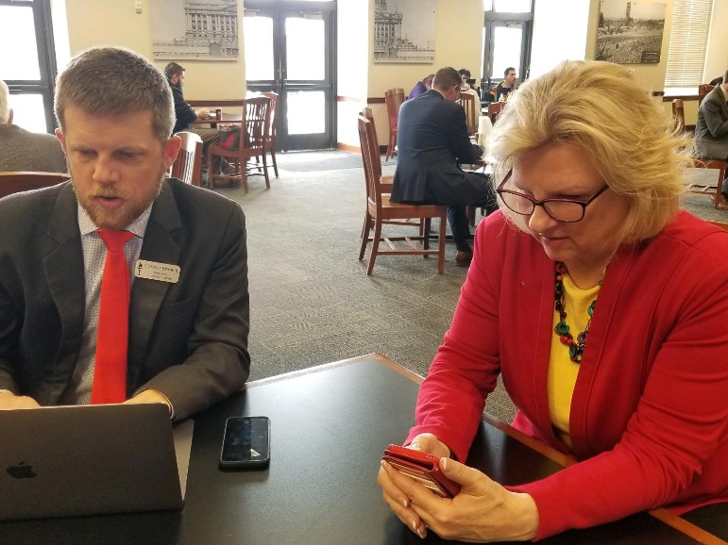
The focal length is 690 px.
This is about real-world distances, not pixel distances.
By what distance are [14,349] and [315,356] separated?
6.14 ft

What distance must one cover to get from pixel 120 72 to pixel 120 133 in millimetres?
111

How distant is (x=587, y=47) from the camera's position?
10728 mm

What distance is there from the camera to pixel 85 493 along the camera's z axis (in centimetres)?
81

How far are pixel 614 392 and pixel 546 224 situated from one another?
0.94 feet

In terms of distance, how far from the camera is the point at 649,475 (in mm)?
911

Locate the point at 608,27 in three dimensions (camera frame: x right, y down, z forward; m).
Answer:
(3.78, -3.79, 10.82)

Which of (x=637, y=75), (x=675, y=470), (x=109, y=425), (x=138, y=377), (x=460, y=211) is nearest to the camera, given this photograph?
(x=109, y=425)

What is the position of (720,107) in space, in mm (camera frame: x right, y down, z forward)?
(3201, -1485, 6274)

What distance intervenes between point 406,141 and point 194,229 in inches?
128

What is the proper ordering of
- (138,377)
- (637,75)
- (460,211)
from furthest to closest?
(460,211) > (138,377) > (637,75)

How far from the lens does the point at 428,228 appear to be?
4.84 m

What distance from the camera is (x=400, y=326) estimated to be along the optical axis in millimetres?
3526

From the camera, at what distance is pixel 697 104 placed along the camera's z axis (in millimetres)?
11574

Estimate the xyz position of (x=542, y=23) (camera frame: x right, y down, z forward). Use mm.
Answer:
(2853, -3993, 11179)

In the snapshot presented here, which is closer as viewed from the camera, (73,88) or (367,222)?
(73,88)

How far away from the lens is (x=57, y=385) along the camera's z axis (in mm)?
1345

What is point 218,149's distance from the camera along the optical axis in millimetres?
7065

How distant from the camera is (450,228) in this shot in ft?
17.8

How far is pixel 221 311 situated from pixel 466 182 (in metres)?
3.28

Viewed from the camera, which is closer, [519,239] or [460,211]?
[519,239]

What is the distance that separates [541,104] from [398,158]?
3587 millimetres
